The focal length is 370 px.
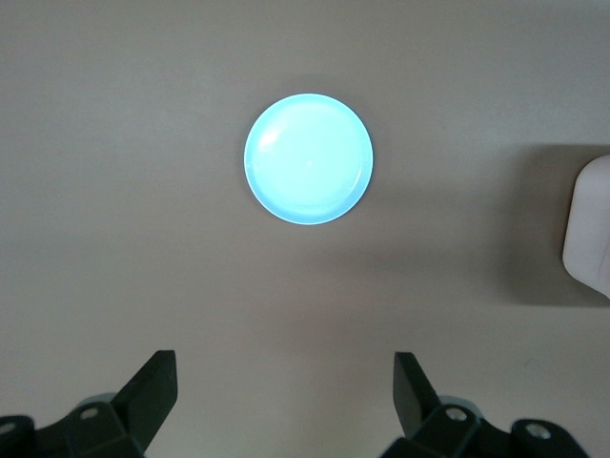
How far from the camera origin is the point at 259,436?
2.113ft

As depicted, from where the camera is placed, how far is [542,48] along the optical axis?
0.523 m

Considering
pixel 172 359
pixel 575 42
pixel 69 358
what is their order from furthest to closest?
pixel 69 358
pixel 575 42
pixel 172 359

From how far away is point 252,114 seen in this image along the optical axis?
0.536m

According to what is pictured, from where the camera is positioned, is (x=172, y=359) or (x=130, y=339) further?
(x=130, y=339)

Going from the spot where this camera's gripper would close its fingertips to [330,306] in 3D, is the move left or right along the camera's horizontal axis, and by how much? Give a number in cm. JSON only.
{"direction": "right", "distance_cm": 4.6}

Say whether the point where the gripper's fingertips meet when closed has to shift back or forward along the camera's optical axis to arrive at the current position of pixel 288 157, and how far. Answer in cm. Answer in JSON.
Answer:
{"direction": "forward", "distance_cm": 37.9}

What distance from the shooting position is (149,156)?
547 mm

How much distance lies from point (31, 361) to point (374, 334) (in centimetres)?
57.0

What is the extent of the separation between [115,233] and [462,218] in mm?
538

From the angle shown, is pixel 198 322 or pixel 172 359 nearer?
pixel 172 359

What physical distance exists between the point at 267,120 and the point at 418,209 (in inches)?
10.35

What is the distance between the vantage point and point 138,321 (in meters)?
0.598

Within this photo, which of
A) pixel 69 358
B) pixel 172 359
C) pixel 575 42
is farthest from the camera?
pixel 69 358

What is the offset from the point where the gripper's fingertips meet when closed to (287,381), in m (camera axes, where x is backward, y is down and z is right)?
(-0.458, 0.188, -0.025)

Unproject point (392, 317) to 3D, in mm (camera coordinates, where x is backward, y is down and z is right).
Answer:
(-601, 137, 137)

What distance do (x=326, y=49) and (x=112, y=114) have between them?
322 mm

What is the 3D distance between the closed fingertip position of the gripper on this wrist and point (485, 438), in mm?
87

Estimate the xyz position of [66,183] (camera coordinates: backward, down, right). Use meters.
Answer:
(-0.553, -0.075, -0.365)

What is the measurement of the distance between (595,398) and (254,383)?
0.591 meters

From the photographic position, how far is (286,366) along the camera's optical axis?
61.7 cm

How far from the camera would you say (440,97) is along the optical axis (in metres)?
0.535

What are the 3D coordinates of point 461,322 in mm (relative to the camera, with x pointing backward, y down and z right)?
(-605, 148, 253)

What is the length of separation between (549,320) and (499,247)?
0.157 metres

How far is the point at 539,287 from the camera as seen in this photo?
594 mm

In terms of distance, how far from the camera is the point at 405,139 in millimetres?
546

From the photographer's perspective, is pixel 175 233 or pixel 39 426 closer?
pixel 175 233
